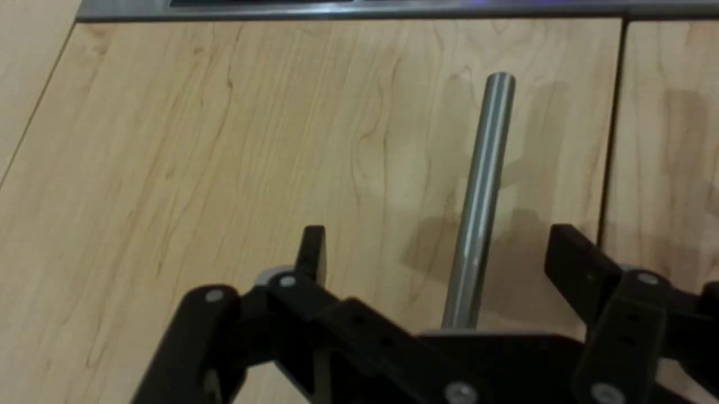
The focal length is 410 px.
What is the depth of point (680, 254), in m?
0.163
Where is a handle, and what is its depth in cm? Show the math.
Position in the image: (480, 197)
Endpoints: (464, 198), (496, 204)
Size in the image = √((496 − 464)² + (204 − 198)²) = 33 px
True size ≈ 1.2 cm
Depth = focal length × true size ÷ size in the image = 410 × 1.2 ÷ 33 = 14.9 cm
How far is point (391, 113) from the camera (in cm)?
22.0
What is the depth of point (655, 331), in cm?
8.9
